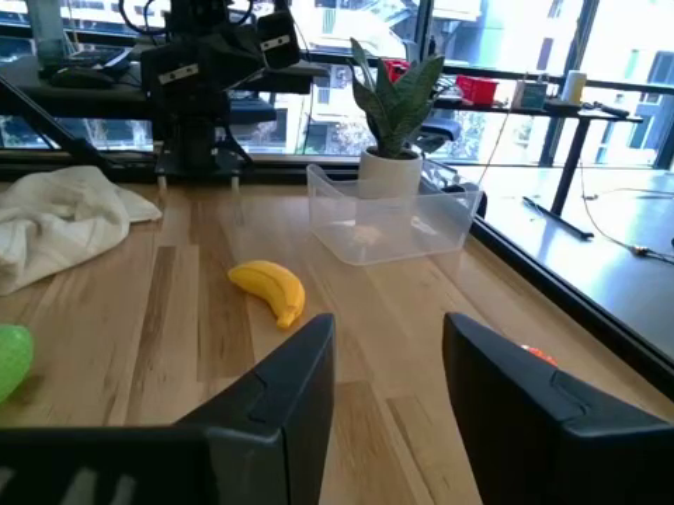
1. Depth order question: does the spot at [546, 463] come after the spot at [559, 167] going away from the camera? Answer yes or no.
no
2. is the spot at [525, 417] more distant from the lens than the spot at [125, 98]
Answer yes or no.
no
3. What depth would a depth sensor at the camera report for the spot at [466, 21]?
133.1 in
4. What's the distance to the spot at [89, 253] from the camera position?
18.5 in
5. How far from the camera would you say the spot at [91, 197] is?
21.2 in
6. Report the point-to-point distance between the spot at [466, 21] and the spot at [525, 417].
152.5 in
